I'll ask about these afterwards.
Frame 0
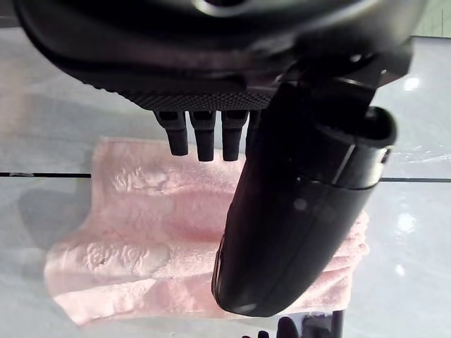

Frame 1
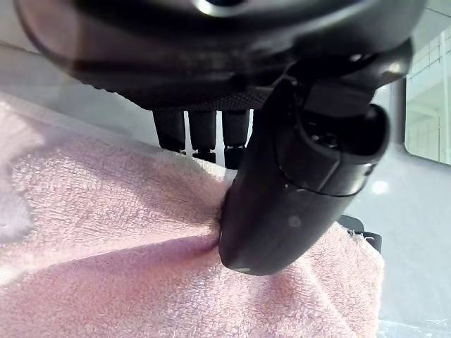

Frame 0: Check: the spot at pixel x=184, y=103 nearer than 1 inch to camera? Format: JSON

{"result": false}

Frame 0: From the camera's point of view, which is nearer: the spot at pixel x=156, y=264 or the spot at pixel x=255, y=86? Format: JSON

{"result": "spot at pixel x=255, y=86"}

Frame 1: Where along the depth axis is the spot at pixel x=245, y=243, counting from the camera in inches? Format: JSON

{"result_in": 3.0}

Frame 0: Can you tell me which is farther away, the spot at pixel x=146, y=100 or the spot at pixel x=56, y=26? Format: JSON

{"result": "spot at pixel x=146, y=100"}

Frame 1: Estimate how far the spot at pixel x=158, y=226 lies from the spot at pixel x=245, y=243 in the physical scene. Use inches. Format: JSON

{"result_in": 1.3}

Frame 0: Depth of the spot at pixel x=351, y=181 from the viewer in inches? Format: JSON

{"result_in": 1.9}

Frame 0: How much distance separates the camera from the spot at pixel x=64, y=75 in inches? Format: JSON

{"result_in": 12.4}

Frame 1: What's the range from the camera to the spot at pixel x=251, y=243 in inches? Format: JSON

{"result_in": 3.0}

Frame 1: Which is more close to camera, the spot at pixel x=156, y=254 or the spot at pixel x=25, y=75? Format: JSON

{"result": "spot at pixel x=156, y=254"}

